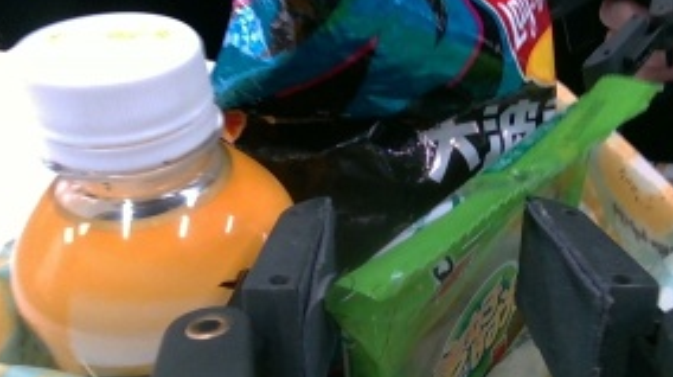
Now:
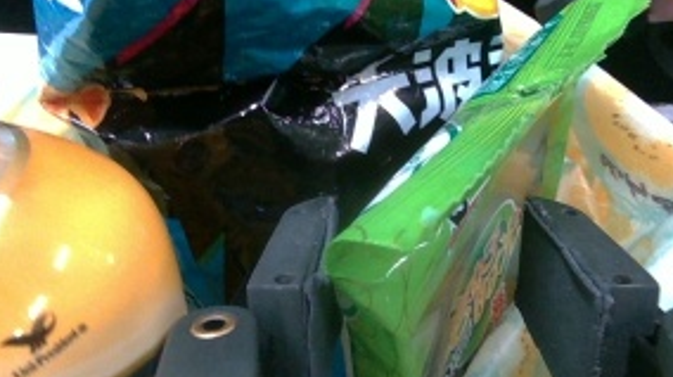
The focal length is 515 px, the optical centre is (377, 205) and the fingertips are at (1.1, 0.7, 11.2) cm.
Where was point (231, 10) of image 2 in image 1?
[371, 71]
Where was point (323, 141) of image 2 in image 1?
[409, 169]
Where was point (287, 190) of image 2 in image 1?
[368, 205]
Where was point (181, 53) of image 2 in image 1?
[320, 96]
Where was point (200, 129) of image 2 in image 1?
[316, 151]
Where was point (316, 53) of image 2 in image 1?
[418, 104]
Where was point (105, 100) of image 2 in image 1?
[242, 122]
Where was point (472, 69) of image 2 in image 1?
[528, 124]
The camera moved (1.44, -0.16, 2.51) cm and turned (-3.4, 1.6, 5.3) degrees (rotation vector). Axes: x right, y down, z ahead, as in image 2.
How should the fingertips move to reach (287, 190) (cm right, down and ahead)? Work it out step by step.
In image 1: (368, 205)
Lens distortion: small
Without the rotation = (368, 205) rotated by (3.4, -1.6, -5.3) degrees = (352, 176)
Disparity in x = 352 - 287 = 65 px
Pixels from centre = 352 - 377 = -25 px
Depth = (focal length * move right - pixels from centre * move ahead) / disparity = (515 * 1.44 - (-25) * 2.51) / 65 = (741.6 - (-62.75)) / 65 = 804.35 / 65 = 12.4 cm
Right of the camera = (x - centre x) * depth / focal length = (287 - 377) * 12.4 / 515 = -2.2 cm
Down from the camera = (y - centre y) * depth / focal length = (190 - 205) * 12.4 / 515 = -0.4 cm
Offset = (right, down, depth) - fingertips = (-2.2, -0.4, 12.4) - (1.1, 0.7, 11.2) = (-3.3, -1.1, 1.2) cm
Is that point where the fingertips would close? maybe
